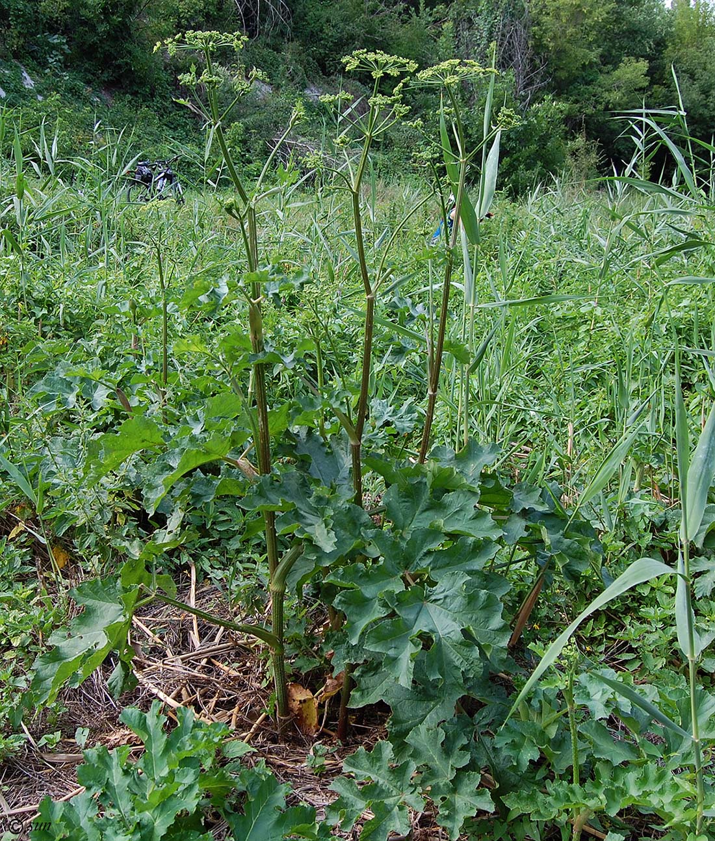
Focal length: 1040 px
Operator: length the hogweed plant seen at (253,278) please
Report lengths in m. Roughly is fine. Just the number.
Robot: 1.5
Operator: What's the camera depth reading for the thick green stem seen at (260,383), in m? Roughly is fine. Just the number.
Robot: 2.3
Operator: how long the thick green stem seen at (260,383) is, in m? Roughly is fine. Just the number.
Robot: 1.5
